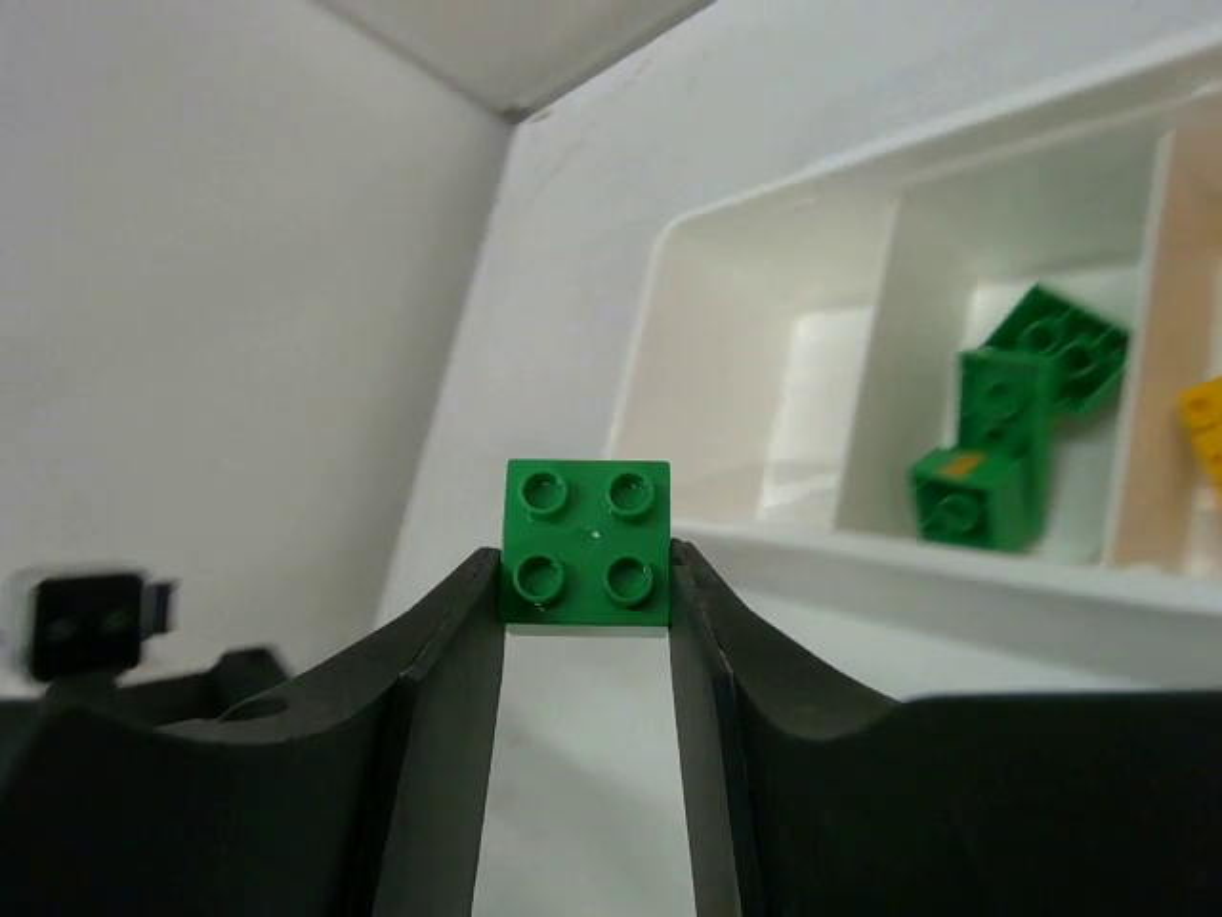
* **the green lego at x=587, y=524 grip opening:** 31 millimetres.
